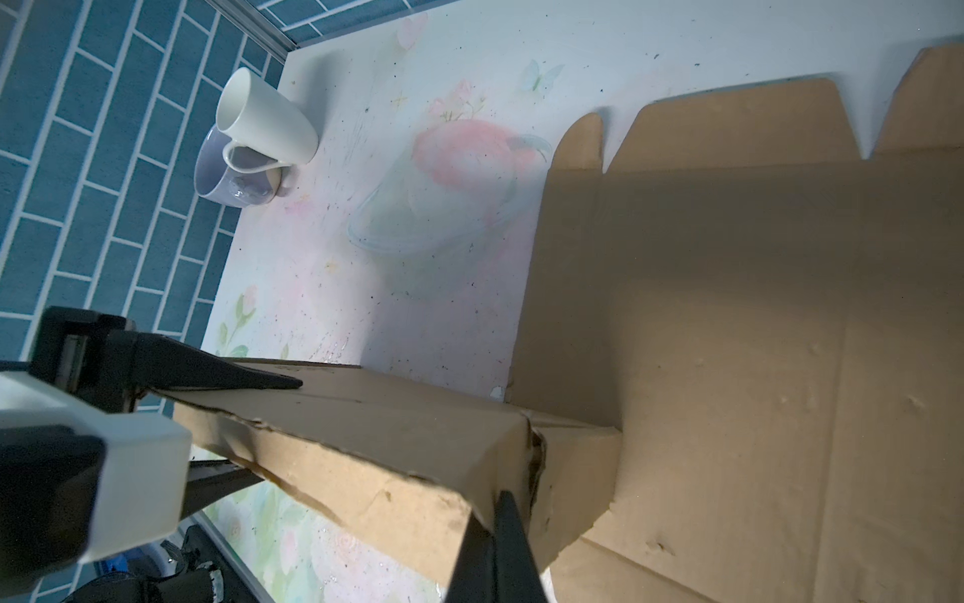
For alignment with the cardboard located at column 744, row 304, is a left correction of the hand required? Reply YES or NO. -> NO
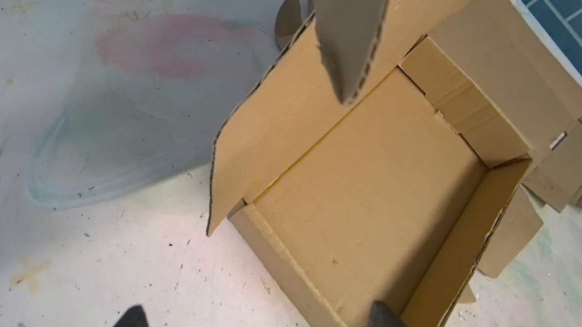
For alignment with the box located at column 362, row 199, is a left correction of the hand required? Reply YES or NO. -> NO
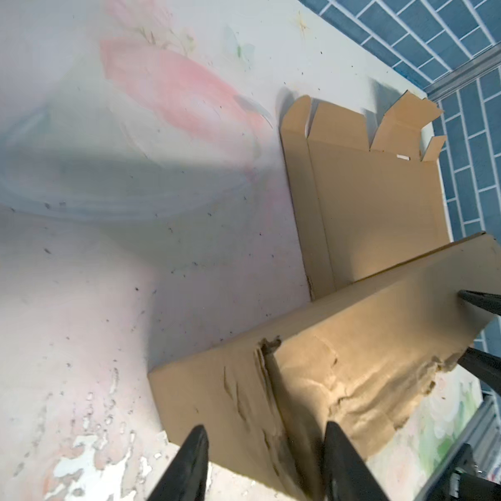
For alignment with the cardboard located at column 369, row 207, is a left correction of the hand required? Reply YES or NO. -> NO
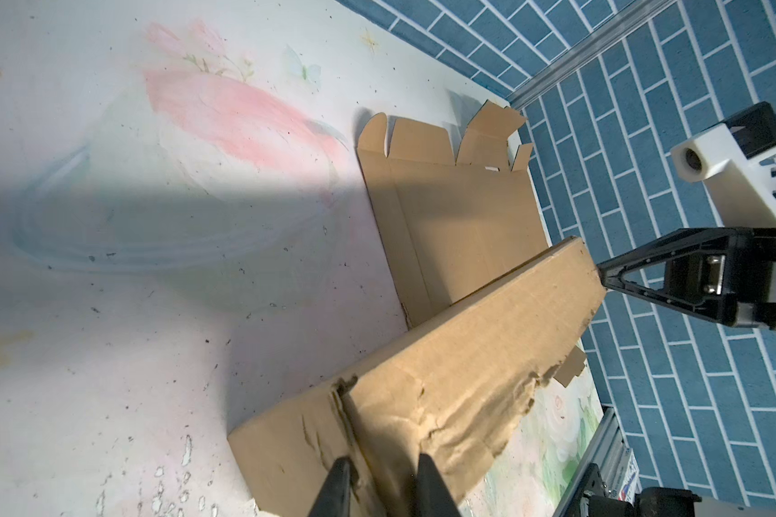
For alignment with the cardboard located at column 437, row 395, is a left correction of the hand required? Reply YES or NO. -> NO
